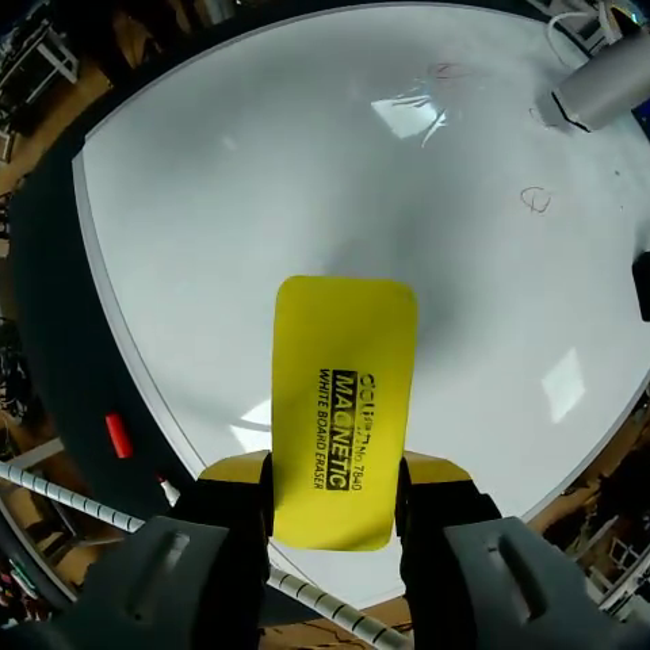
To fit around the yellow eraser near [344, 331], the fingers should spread four centimetres.
